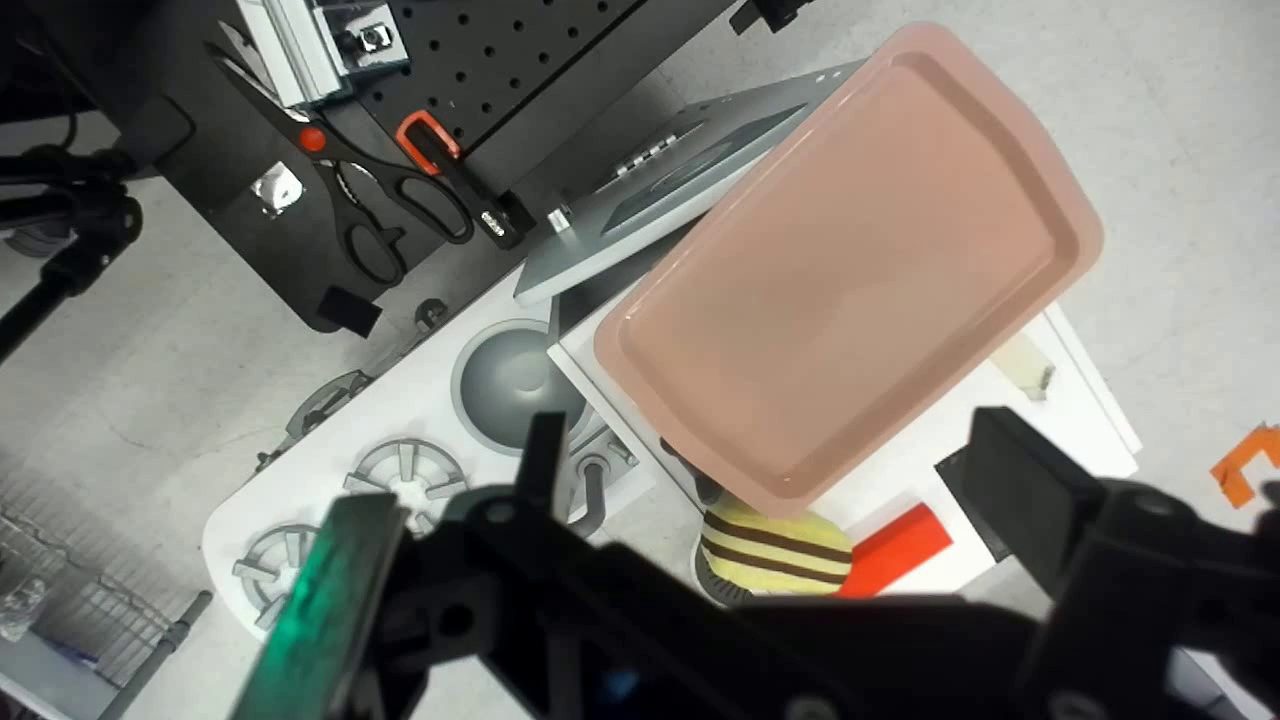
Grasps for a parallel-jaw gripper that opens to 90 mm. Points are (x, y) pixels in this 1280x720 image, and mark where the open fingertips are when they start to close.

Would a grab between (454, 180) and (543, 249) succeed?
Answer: No

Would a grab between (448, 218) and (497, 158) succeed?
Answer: Yes

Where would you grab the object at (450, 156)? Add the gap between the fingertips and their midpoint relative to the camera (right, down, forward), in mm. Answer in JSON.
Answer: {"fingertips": [[450, 199], [482, 163]], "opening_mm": 34, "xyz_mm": [-117, -122, 501]}

